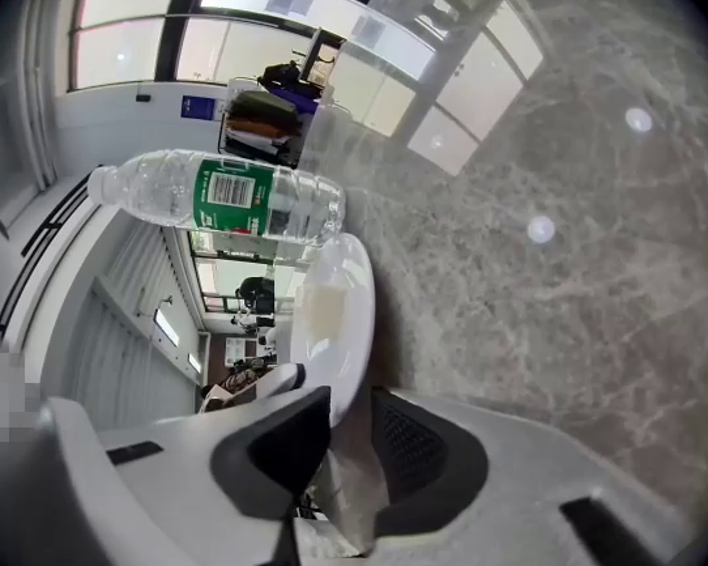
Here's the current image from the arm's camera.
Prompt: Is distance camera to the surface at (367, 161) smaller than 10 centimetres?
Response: nope

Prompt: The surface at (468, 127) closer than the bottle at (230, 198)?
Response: yep

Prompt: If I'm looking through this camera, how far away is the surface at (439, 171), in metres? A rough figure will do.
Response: 0.09 metres

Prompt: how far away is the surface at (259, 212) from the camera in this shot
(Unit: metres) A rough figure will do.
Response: 0.13 metres

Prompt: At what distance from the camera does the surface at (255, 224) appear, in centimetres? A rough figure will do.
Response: 14 centimetres

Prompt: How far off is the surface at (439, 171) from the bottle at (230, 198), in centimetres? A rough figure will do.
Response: 13 centimetres

